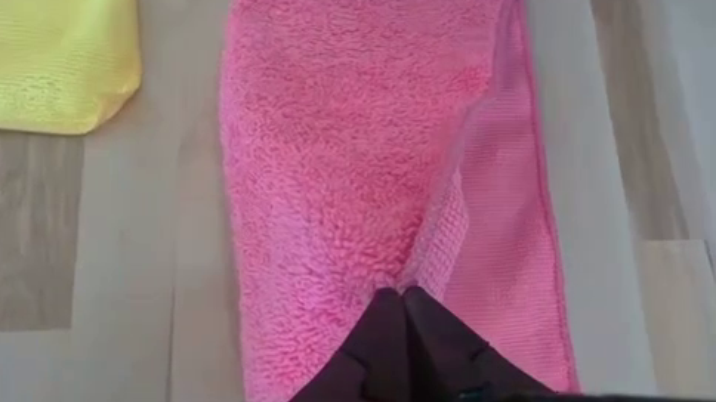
<question>Need the closer of point [466, 300] and point [561, 189] to the camera. Tell me briefly.</question>
<answer>Point [466, 300] is nearer the lens.</answer>
<question>Find the distance between point [431, 201] and the camera. Measure in cm. Tell me briefly.</question>
<answer>19.3 centimetres.</answer>
<question>Are the camera and point [193, 339] separated by more than 30 centimetres?</question>
<answer>no</answer>
<question>For this image, is point [623, 302] less than 10 centimetres away from the camera?</question>
<answer>no</answer>
<question>What's the spatial distance between point [193, 339] and point [561, 189] in cm? Tell me briefly.</question>
<answer>About 18.8 centimetres apart.</answer>
